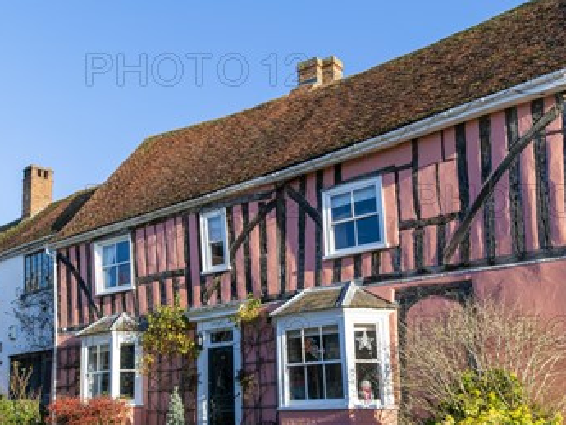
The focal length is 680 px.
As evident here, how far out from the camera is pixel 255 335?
13.9 metres

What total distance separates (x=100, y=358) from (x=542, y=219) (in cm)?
1080

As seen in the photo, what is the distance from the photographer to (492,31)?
1462cm

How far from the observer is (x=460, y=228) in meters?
11.7

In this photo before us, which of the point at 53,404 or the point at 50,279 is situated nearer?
the point at 53,404

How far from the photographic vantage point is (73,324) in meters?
17.9

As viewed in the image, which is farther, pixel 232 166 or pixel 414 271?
pixel 232 166

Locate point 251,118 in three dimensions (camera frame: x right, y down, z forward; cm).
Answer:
(-84, -247, 1820)

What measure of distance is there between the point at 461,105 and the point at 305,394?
586 cm

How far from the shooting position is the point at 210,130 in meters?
19.1

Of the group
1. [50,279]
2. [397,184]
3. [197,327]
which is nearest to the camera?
[397,184]

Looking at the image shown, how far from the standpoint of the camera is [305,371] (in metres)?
12.8

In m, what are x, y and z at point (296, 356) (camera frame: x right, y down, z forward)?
(0.25, 2.78, 12.95)

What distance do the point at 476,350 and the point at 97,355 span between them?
31.9 ft

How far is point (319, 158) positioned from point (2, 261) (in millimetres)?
14129

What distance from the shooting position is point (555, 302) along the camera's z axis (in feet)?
34.8

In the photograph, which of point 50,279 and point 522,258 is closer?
point 522,258

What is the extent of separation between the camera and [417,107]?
42.7 ft

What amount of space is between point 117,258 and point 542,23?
10980mm

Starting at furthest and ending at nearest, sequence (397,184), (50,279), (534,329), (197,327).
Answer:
(50,279) → (197,327) → (397,184) → (534,329)

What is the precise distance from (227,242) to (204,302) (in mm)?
1468

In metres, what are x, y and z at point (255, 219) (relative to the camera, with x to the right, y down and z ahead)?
(-0.60, 0.15, 14.51)

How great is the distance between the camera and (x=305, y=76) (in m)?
18.5
